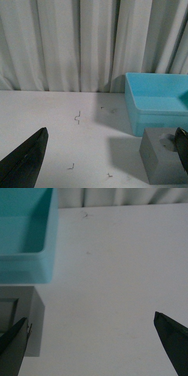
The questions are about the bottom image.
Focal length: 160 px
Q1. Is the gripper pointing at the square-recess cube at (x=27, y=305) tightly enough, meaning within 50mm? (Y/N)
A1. N

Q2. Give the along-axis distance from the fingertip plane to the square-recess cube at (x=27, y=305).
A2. 3.8in

